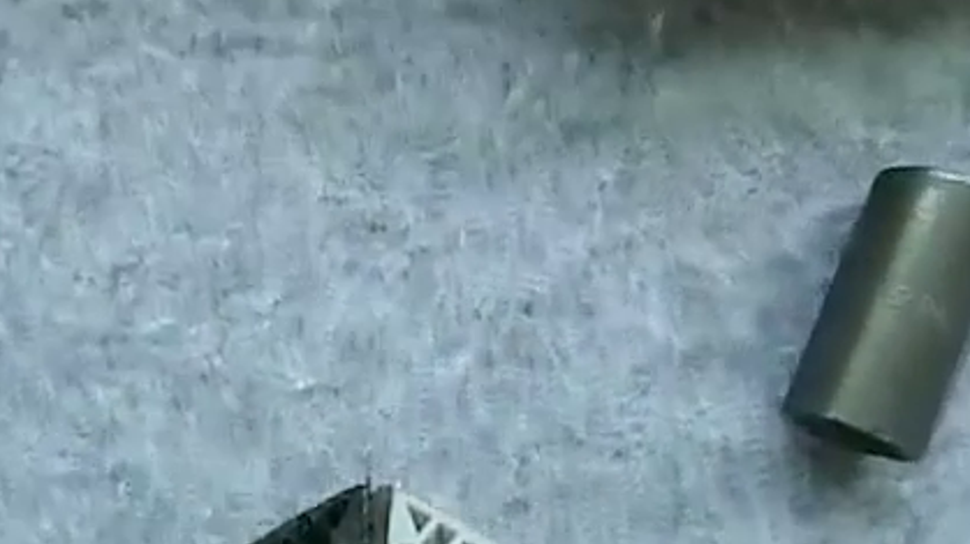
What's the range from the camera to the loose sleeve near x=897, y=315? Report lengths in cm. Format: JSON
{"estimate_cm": 12.1}
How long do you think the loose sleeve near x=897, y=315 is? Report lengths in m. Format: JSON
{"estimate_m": 0.033}
